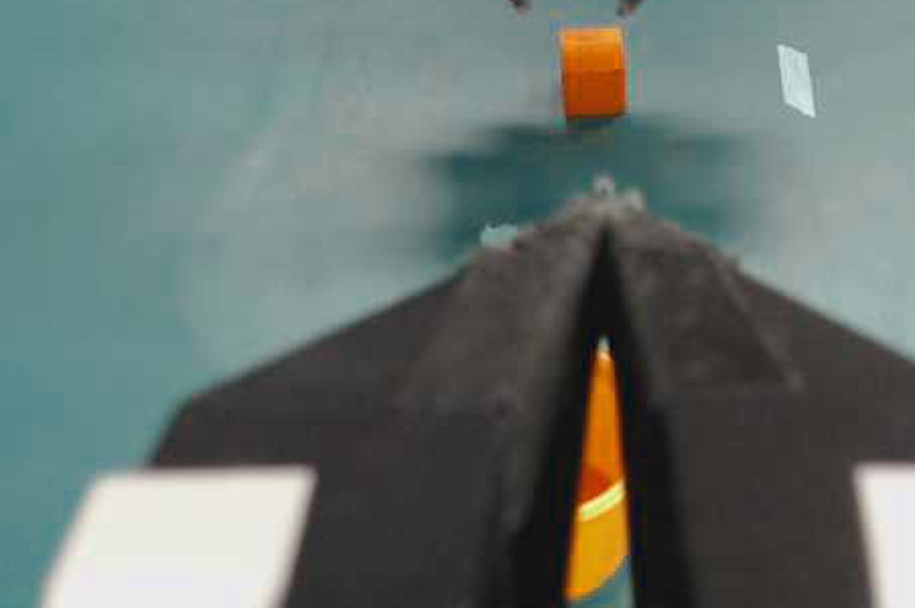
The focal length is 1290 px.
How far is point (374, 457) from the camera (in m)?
0.066
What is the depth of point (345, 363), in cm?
7.8
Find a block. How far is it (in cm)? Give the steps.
Pixel: (593, 73)
Edge pixels: (592, 27), (596, 123)
Size in pixels = √((596 - 592)² + (123 - 27)²) = 96 px
True size ≈ 3.6 cm
Depth = focal length × true size / size in pixels = 1290 × 3.6 / 96 = 48.4 cm
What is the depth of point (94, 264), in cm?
43.7
